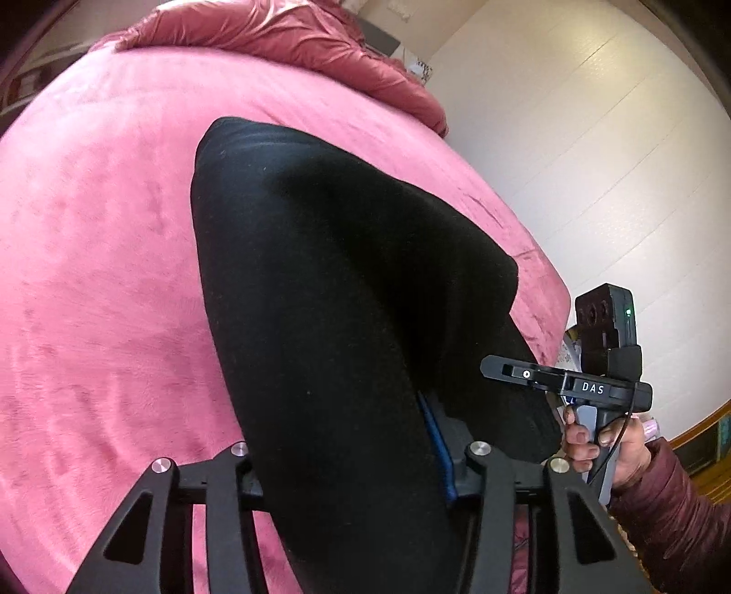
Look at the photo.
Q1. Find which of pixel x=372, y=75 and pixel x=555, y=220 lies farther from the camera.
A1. pixel x=555, y=220

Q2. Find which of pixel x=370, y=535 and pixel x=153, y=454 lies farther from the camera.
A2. pixel x=153, y=454

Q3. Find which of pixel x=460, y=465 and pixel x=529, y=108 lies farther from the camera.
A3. pixel x=529, y=108

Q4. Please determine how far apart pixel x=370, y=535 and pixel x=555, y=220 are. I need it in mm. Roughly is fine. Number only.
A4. 2023

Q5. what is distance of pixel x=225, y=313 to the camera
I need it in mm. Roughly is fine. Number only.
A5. 77

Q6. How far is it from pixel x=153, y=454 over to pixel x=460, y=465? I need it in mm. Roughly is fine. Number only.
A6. 148

